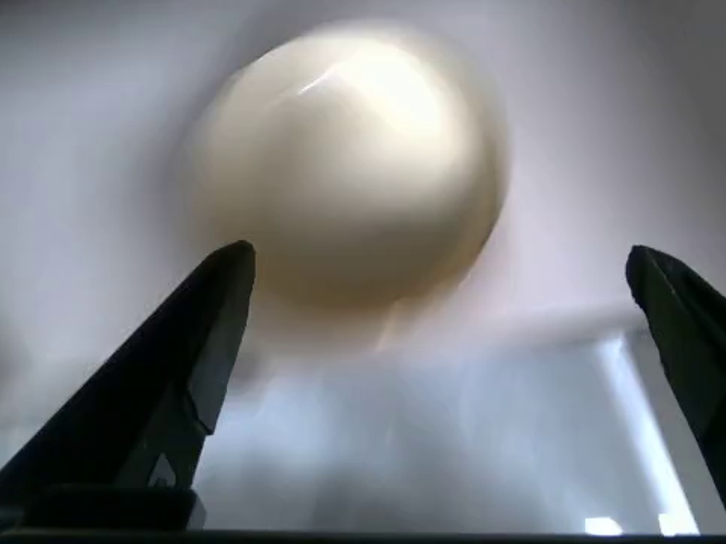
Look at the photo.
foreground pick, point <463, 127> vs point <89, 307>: point <463, 127>
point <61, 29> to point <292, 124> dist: 160mm
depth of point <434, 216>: 239mm
